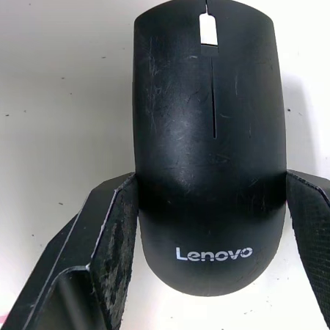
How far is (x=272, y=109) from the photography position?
3.78 inches

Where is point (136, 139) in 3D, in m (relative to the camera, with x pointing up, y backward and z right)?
(0.009, -0.101, -0.010)

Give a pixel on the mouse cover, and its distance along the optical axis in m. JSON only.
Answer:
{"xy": [207, 134], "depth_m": 0.087}

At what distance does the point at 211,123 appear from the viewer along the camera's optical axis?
0.287 feet

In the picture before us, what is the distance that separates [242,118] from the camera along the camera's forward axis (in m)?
0.089

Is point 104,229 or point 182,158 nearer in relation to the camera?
point 104,229

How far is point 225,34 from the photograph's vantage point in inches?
3.57

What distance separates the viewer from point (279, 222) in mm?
98

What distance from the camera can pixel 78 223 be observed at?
0.215 ft

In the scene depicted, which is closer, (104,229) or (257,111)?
(104,229)

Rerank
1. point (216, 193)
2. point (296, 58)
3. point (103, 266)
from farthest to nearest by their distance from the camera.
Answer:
point (296, 58) > point (216, 193) > point (103, 266)

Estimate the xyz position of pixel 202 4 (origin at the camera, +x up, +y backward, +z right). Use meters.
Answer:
(0.051, -0.090, 0.012)

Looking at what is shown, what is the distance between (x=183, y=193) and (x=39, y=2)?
12.7 centimetres

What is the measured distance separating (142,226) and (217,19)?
73mm

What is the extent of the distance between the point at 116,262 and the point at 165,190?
0.028 meters

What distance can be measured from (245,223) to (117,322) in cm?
4.5

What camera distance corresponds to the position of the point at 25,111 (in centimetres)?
14.3

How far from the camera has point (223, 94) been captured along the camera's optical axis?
0.088 metres
